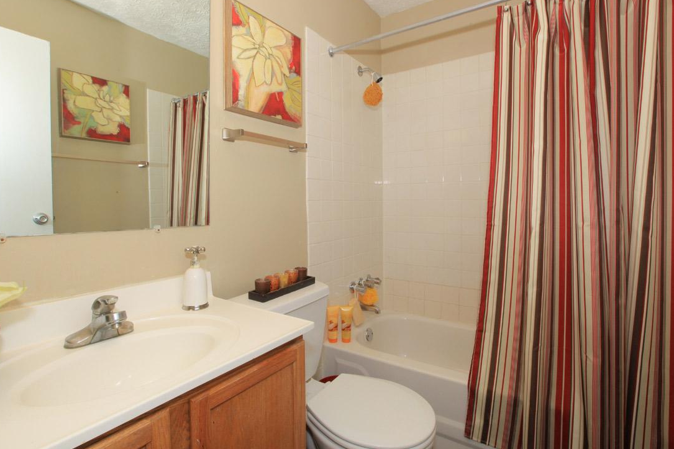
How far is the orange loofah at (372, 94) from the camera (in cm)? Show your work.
Edges: (373, 82), (373, 107)
Real size ≈ 16.1 cm
Apparent size = 107 - 82 = 25 px
Focal length ≈ 340 px
Distance from the camera = focal length * real size / apparent size = 340 * 16.1 / 25 = 219.0 cm
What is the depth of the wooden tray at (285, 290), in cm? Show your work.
Edges: (248, 298), (315, 281)
Real size ≈ 27.2 cm
Apparent size = sqrt((315 - 248)^2 + (298 - 281)^2) = 69 px
Distance from the camera = focal length * real size / apparent size = 340 * 27.2 / 69 = 134.0 cm
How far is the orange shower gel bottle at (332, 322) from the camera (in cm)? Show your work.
Edges: (333, 305), (332, 343)
Real size ≈ 20.5 cm
Apparent size = sqrt((333 - 332)^2 + (343 - 305)^2) = 38 px
Distance from the camera = focal length * real size / apparent size = 340 * 20.5 / 38 = 183.4 cm
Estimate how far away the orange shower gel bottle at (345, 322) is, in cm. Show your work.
Edges: (346, 305), (346, 343)
Real size ≈ 21.0 cm
Apparent size = 343 - 305 = 38 px
Distance from the camera = focal length * real size / apparent size = 340 * 21.0 / 38 = 187.9 cm
